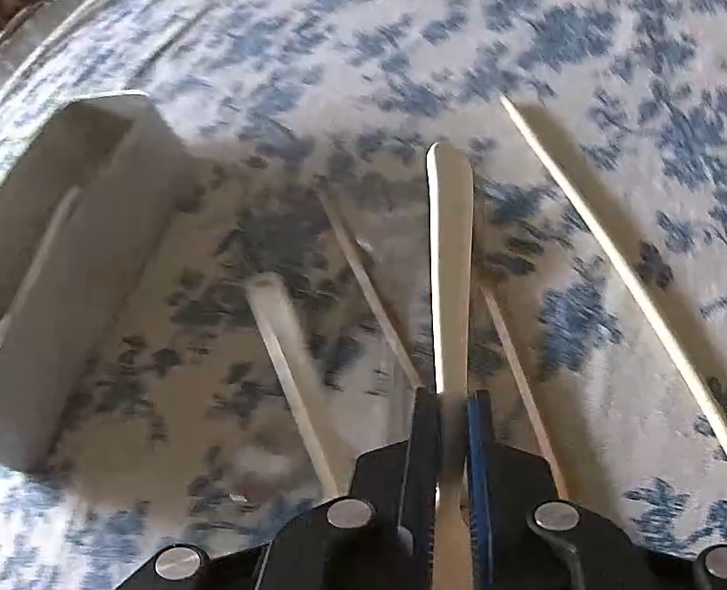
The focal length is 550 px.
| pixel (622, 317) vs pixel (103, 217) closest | pixel (622, 317) |
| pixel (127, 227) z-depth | 26.5 centimeters |
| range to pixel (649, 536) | 13.8 centimeters |
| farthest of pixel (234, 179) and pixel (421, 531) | pixel (234, 179) |
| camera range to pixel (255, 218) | 26.6 centimeters |
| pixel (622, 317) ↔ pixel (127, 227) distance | 23.5 centimeters |
